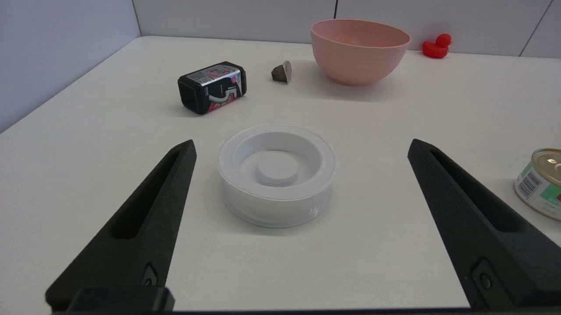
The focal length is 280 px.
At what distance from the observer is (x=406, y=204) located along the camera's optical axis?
0.255 m

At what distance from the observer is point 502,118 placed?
0.386 meters

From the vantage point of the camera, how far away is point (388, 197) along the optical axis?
26.1 centimetres

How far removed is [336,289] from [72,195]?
9.27 inches

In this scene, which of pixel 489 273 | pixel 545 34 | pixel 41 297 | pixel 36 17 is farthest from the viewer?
pixel 545 34

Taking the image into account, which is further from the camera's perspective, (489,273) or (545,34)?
(545,34)

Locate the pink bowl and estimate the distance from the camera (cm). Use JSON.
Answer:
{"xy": [359, 51], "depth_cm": 37.1}

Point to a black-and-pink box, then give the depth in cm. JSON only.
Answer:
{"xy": [212, 87], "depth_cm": 34.8}

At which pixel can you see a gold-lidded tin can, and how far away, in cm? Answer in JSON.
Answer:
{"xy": [540, 181], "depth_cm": 24.8}

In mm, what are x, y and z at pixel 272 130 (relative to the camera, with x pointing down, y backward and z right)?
(-30, -279, -12)

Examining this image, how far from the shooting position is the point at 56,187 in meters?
0.254

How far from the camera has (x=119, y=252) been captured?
2.71 inches

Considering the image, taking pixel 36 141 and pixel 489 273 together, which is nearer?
pixel 489 273

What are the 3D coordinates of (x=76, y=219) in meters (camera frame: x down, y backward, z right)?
(0.047, -0.227, -0.169)

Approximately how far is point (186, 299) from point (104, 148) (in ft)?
0.660

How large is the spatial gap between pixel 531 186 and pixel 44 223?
420 millimetres

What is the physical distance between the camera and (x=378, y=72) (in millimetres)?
401

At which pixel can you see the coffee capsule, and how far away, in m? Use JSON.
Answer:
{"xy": [282, 72], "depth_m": 0.434}

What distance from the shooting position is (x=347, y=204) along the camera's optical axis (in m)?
0.252

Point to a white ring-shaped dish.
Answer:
(277, 173)

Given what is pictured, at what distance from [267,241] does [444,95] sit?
37.7cm

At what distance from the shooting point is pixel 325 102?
15.73 inches
